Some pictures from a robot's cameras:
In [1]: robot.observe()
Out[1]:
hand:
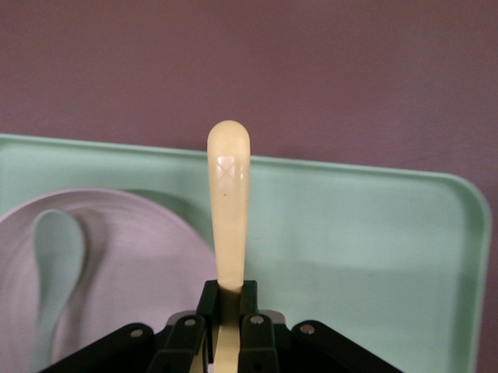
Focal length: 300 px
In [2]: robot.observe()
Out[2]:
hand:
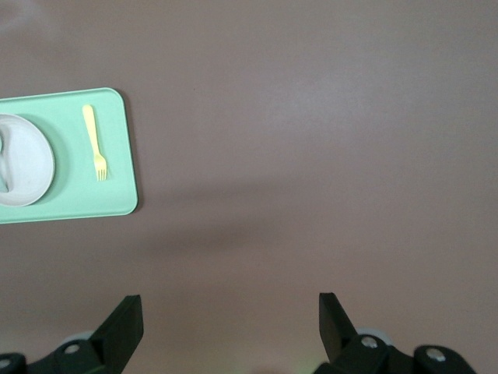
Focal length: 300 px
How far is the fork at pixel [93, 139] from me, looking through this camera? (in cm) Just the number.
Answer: 63.0
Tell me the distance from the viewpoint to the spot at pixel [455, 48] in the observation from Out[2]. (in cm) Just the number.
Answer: 55.5
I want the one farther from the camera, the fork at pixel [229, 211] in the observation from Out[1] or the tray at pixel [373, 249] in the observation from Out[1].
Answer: tray
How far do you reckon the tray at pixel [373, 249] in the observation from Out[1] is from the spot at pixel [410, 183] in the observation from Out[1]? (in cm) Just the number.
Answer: 5.3
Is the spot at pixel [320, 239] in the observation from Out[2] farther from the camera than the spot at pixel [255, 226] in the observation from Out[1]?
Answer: Yes
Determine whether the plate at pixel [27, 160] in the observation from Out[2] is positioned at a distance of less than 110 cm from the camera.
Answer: Yes
